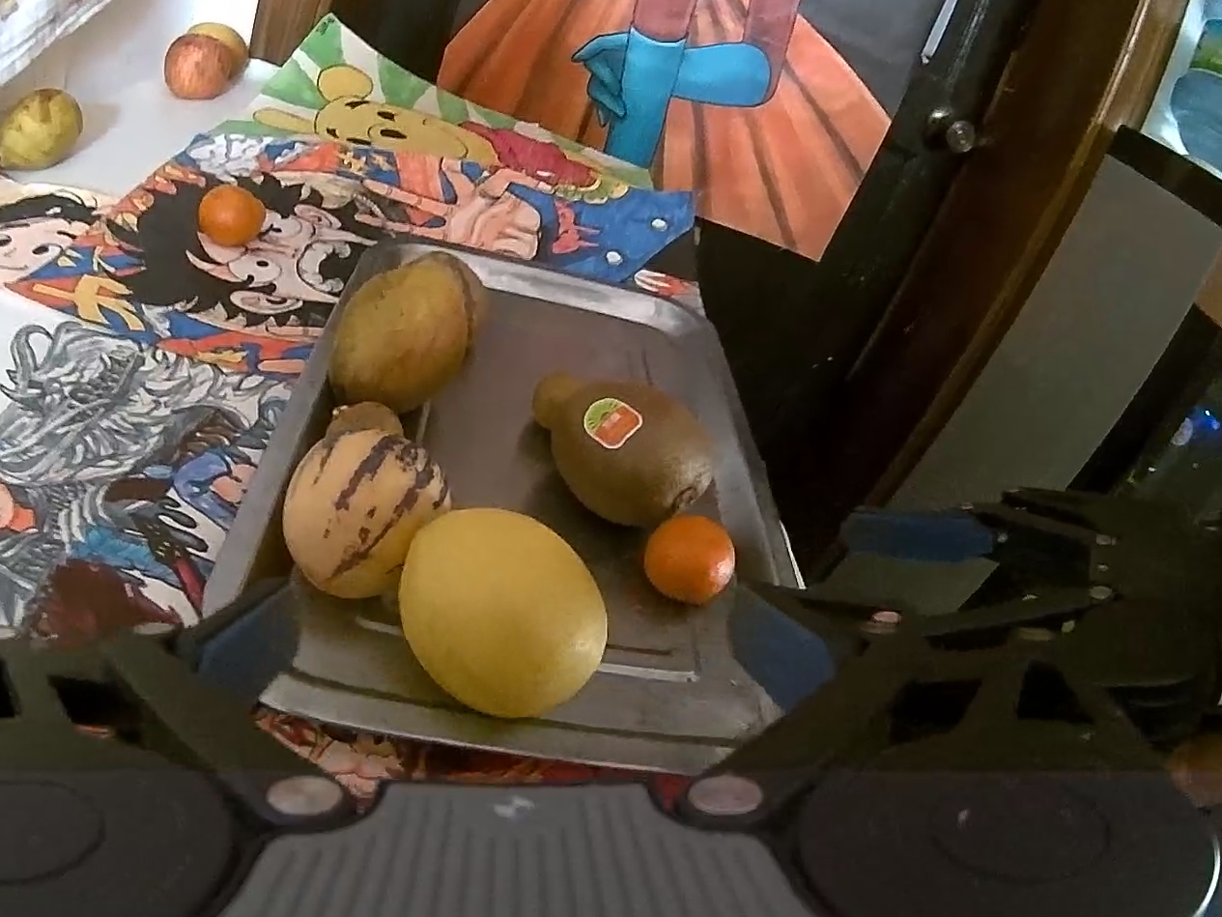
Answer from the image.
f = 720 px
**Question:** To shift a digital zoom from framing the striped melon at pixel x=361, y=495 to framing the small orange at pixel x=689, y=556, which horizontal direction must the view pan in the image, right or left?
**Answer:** right

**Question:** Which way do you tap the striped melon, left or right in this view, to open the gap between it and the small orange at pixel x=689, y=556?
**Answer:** left

